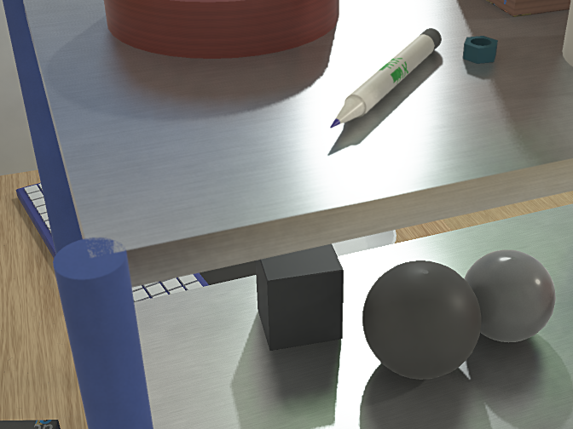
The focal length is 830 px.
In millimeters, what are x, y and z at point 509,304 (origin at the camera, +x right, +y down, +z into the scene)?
(130, 52, 479)

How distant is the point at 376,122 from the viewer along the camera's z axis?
293 mm

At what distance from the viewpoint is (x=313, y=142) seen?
0.280 metres

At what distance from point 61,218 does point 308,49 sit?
0.703 ft

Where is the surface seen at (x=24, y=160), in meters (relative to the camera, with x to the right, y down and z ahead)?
(-0.385, -0.079, 1.227)

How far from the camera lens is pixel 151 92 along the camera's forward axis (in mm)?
317

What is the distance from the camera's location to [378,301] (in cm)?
46.3

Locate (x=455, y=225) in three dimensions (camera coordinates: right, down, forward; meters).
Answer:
(0.435, 0.030, 2.119)

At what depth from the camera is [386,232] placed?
0.994 meters

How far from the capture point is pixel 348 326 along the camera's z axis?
52.9cm

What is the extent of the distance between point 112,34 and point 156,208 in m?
0.148

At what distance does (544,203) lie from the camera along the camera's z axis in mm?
2199

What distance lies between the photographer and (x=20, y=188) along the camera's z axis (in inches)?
43.50

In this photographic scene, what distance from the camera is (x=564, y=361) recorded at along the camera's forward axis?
1.633 feet

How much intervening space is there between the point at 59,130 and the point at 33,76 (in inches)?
6.67

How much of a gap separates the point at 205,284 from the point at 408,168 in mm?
676

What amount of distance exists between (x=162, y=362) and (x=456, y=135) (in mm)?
285
